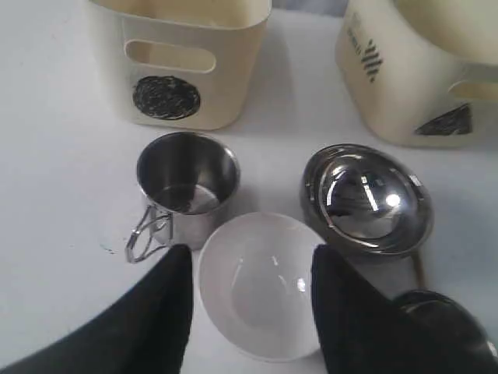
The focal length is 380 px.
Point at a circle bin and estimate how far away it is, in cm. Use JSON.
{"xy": [175, 58], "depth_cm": 44.6}
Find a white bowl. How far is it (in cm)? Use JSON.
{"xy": [254, 262], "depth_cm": 34.3}
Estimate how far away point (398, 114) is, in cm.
44.0
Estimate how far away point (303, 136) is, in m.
0.459
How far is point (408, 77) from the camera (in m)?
0.405
